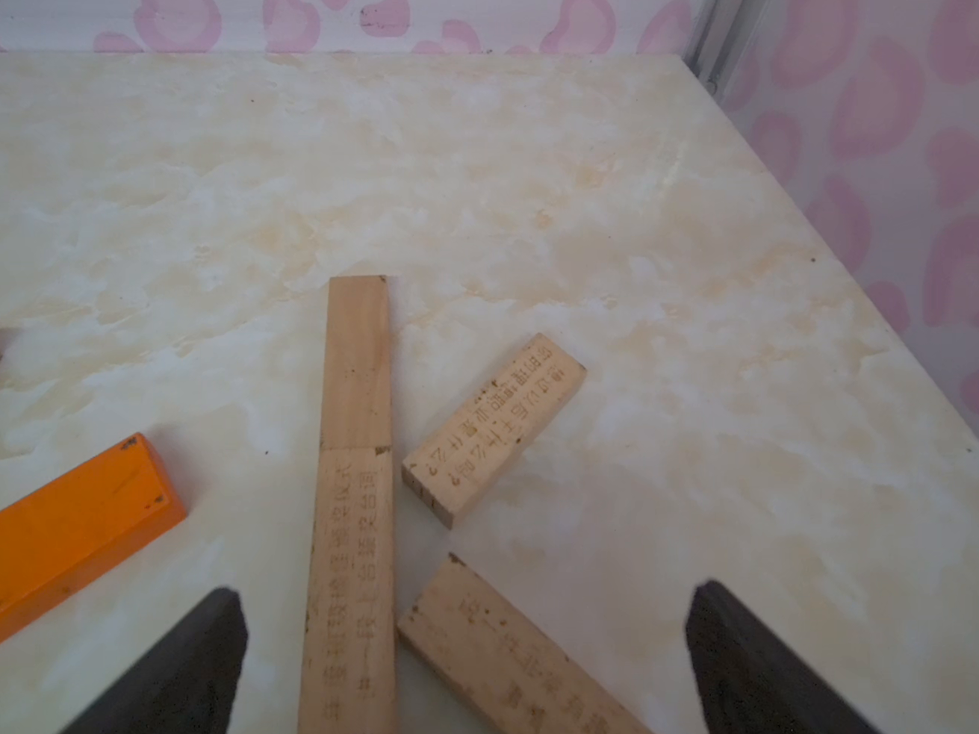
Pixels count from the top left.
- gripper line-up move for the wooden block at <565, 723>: right: 27 mm / down: 55 mm
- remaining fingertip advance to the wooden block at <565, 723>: 11 mm
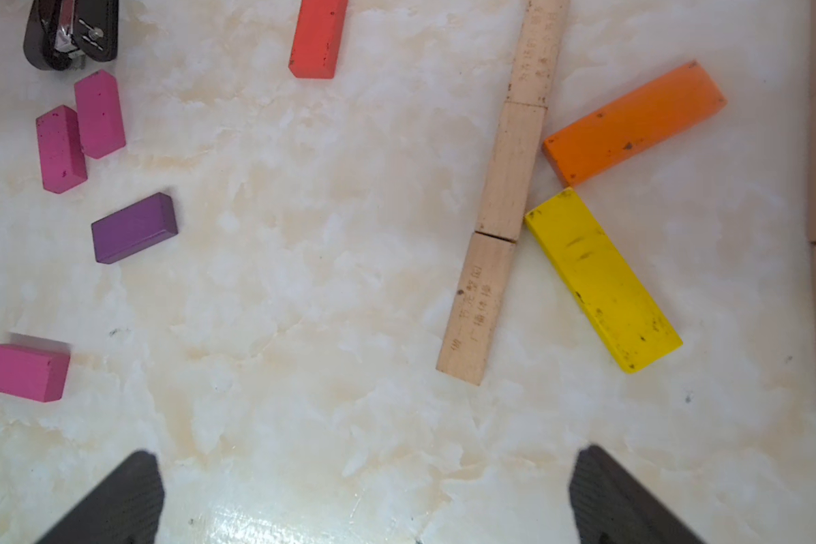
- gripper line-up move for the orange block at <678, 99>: right: 173 mm / up: 29 mm
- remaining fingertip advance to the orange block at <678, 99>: 188 mm
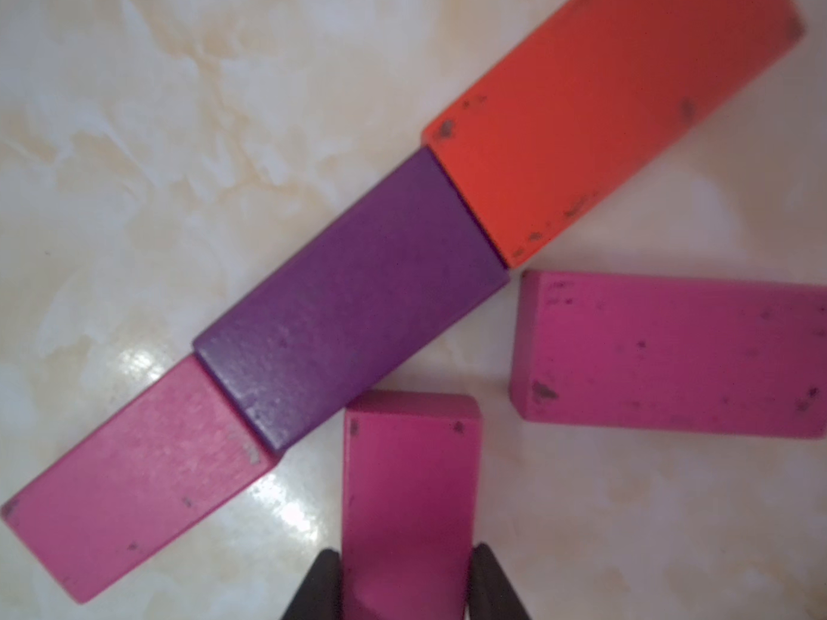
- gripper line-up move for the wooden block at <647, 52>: right: 42 mm / up: 98 mm
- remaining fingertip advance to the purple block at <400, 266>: 13 mm
